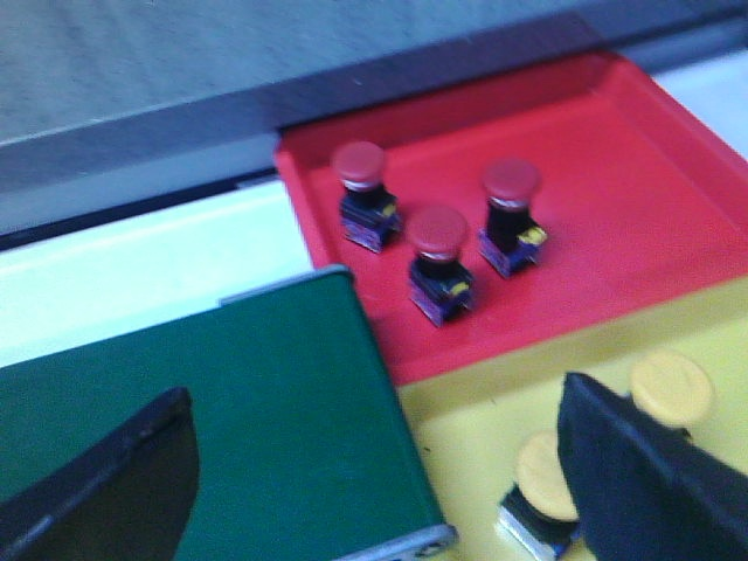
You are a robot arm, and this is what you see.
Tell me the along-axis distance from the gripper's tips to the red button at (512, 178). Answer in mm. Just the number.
267
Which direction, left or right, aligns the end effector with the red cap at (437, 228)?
right
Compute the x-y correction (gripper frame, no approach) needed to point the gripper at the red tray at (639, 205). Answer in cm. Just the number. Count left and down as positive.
(-20.3, 4.2)
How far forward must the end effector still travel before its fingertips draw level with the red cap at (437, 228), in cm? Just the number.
23.4
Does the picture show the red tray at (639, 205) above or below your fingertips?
above
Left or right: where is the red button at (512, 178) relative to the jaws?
right
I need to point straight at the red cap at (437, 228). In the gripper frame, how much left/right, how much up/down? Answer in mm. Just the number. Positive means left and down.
(-36, 29)
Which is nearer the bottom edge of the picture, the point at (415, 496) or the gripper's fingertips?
the point at (415, 496)
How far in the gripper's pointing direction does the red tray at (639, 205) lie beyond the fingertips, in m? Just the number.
0.342
